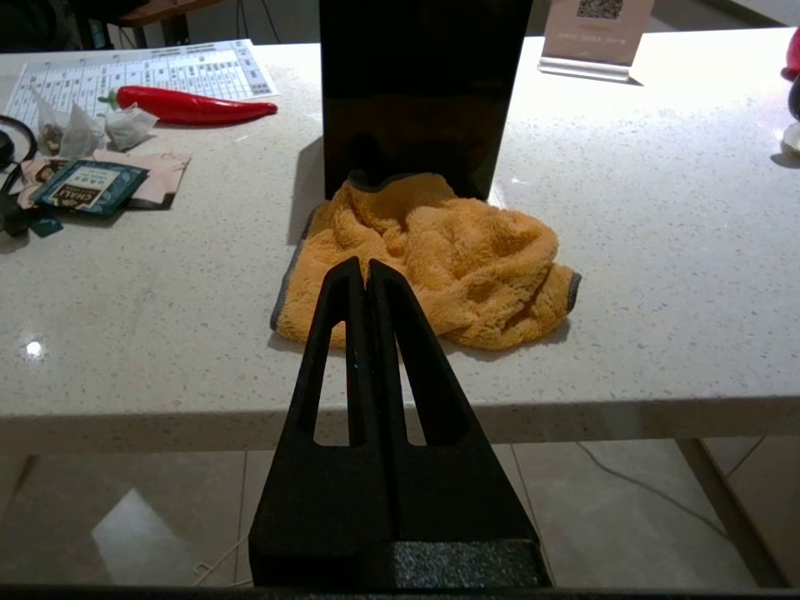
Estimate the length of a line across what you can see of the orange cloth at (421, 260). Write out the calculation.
Real size ≈ 17.2 cm
Edges: (295, 256), (563, 265)
Size in the image = √((563 − 295)² + (265 − 256)²) = 268 px
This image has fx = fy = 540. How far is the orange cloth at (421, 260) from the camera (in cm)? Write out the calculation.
Distance from the camera = focal length × real size / size in the image = 540 × 17.2 / 268 = 34.7 cm
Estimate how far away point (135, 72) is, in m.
0.68
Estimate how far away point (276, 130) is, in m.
0.55
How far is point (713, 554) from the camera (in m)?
1.01
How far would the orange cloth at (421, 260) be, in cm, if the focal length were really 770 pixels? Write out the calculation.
Distance from the camera = focal length × real size / size in the image = 770 × 17.2 / 268 = 49.4 cm
